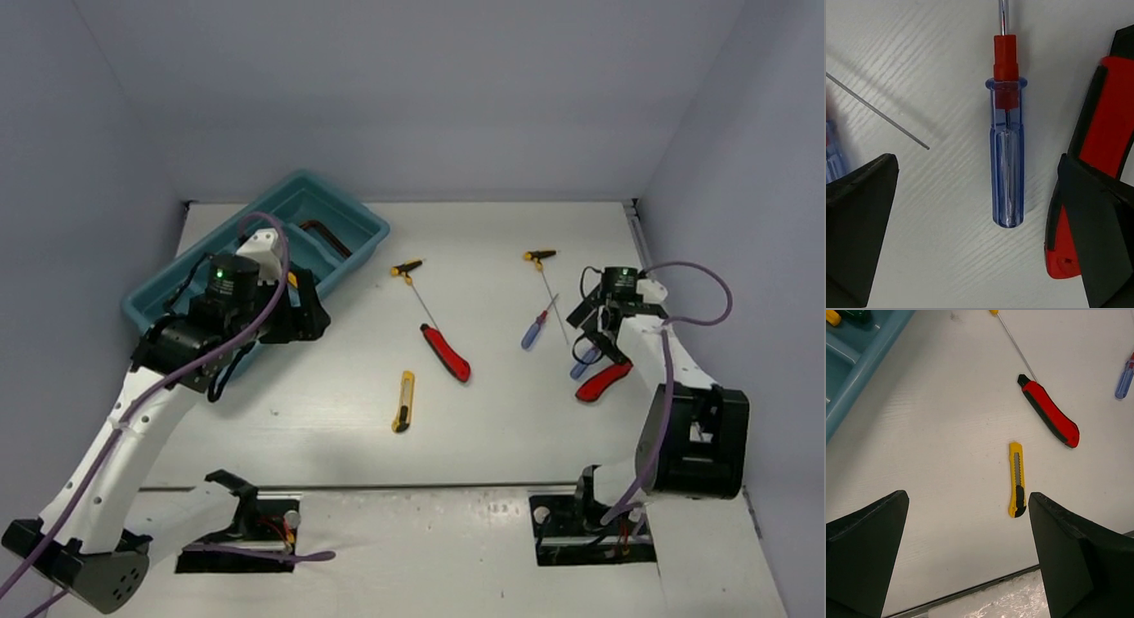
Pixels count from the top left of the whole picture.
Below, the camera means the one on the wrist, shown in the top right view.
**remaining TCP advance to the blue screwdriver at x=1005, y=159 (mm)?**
~23 millimetres

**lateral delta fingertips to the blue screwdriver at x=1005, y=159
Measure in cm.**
1.7 centimetres right

